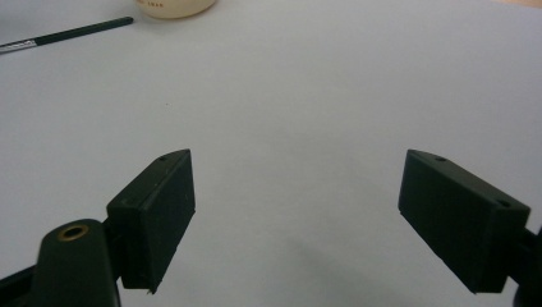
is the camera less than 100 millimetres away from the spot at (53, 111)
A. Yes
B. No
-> B. No
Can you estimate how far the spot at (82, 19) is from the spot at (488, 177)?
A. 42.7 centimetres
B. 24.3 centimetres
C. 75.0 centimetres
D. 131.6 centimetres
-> A. 42.7 centimetres
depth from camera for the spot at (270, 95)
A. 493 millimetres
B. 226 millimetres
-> B. 226 millimetres
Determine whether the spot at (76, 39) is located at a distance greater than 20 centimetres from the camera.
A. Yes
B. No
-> A. Yes
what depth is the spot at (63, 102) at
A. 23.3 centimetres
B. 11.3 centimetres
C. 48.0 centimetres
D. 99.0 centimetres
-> A. 23.3 centimetres
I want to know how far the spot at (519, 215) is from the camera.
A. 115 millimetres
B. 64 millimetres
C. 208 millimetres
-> B. 64 millimetres
